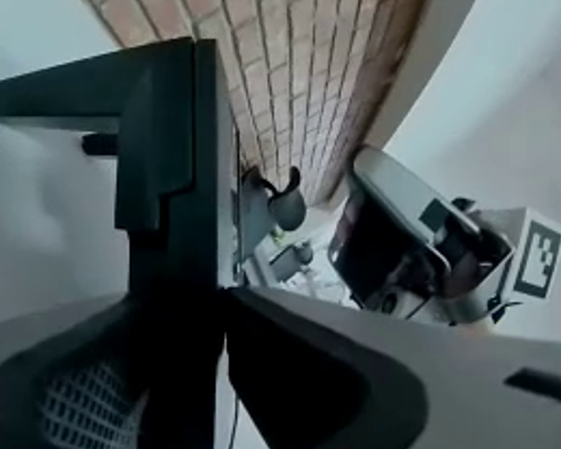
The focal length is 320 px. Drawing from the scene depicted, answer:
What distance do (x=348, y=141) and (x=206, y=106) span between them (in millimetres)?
1541

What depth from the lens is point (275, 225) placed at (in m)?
1.476

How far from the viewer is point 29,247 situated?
11.2cm

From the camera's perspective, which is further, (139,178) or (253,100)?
(253,100)

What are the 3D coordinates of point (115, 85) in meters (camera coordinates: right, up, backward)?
(-0.056, 0.047, -0.095)

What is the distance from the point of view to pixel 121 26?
1.216ft

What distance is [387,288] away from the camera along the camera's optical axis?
0.874 feet

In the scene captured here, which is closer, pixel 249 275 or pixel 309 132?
pixel 309 132

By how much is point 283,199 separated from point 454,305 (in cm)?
94.8

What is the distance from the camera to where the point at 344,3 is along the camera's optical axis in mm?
588

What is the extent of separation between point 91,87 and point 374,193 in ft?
0.630

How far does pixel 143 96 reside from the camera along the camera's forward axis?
9.3 centimetres

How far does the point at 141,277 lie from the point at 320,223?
9.549 ft

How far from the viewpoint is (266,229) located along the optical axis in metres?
1.429

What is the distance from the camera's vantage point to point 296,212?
4.399ft

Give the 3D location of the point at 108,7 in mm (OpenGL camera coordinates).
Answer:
(-221, 288, -328)

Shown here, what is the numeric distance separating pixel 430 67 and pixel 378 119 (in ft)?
1.528

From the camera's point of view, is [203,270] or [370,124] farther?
[370,124]

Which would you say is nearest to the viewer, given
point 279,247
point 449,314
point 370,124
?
point 449,314

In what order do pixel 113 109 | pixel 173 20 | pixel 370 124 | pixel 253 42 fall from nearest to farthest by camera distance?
pixel 113 109, pixel 173 20, pixel 253 42, pixel 370 124

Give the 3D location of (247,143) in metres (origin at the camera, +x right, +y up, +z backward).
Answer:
(-0.099, 0.252, -1.009)

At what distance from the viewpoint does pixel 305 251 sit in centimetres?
309.4

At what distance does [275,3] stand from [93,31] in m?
0.330
